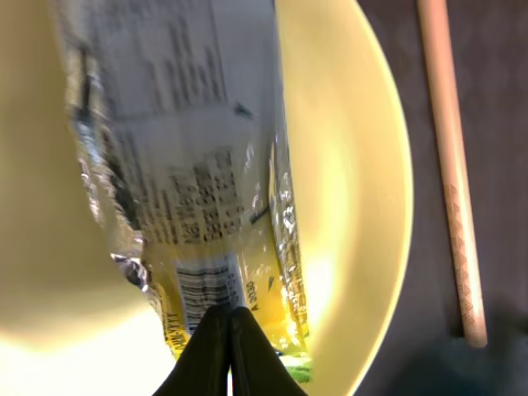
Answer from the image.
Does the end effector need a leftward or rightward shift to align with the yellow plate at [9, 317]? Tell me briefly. From what I can see, left.
